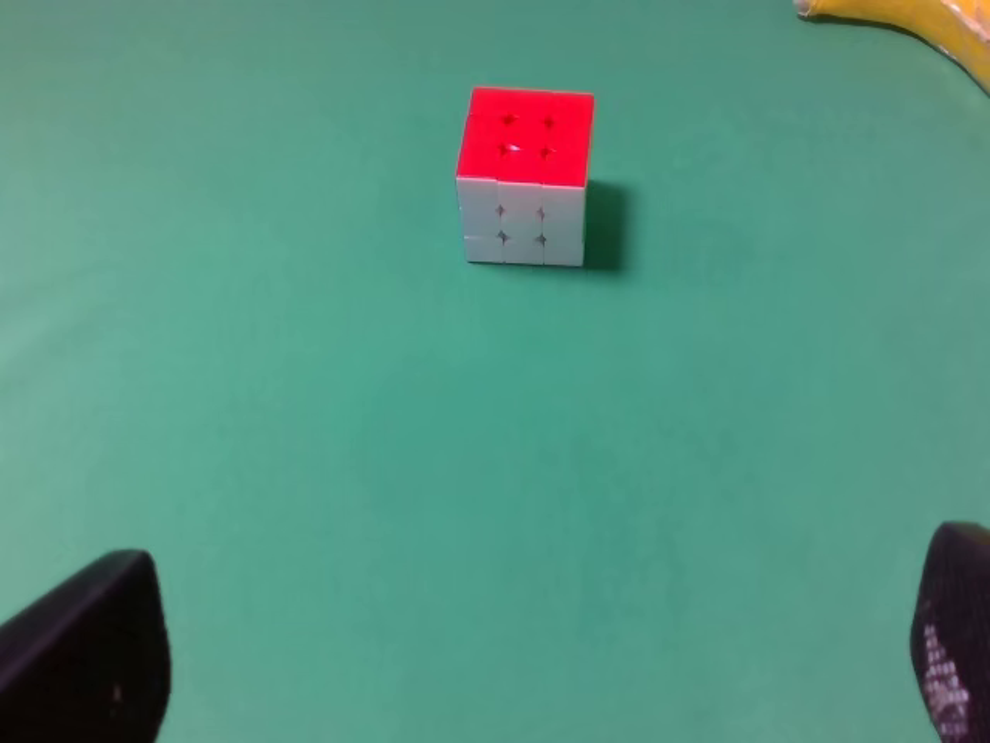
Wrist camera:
Q1. If the camera's axes are x right, y down, z forward, what are the coordinates of the yellow banana relative to the camera, in centimetres?
A1. (24.0, -17.7, 49.5)

